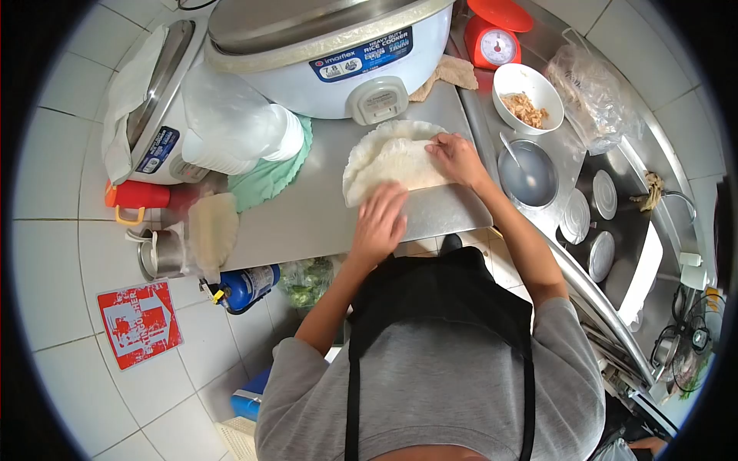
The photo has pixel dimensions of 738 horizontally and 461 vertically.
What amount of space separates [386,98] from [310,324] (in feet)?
1.262

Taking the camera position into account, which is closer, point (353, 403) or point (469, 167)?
point (353, 403)

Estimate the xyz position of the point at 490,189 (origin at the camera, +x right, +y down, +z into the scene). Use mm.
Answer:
(183, -73, 330)

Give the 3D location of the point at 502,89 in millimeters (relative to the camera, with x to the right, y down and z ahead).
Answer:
(329, -374, 447)

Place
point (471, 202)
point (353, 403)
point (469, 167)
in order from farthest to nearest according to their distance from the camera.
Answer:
point (471, 202), point (469, 167), point (353, 403)

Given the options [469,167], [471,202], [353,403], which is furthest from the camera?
[471,202]

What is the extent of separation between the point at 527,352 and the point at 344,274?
0.953 ft

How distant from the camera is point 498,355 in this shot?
19.7 cm

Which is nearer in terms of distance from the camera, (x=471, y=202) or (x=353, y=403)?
(x=353, y=403)

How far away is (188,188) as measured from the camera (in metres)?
0.605

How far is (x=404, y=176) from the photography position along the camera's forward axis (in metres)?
0.407

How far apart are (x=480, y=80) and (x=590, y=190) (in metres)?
0.550

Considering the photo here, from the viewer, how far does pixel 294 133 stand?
401mm

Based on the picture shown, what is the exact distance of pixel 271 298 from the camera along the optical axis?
116.8 centimetres

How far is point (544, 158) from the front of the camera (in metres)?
0.398

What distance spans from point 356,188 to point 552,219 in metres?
0.461

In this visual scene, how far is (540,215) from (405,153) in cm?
35.3

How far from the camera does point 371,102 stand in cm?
32.3

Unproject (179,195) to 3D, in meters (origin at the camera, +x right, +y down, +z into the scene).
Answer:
(-0.649, -0.137, 0.582)

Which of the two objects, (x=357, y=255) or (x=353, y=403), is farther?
(x=357, y=255)

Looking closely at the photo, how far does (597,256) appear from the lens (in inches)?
19.81

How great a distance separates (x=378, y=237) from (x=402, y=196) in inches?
3.10

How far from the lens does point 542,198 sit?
42.6 centimetres
